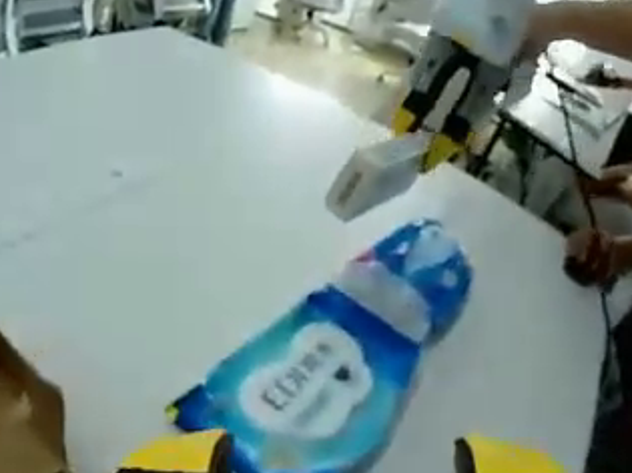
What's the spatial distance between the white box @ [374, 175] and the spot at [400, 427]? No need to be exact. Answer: 207 mm
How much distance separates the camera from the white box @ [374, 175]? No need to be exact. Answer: 330 mm
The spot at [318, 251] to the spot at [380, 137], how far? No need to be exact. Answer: 359 mm
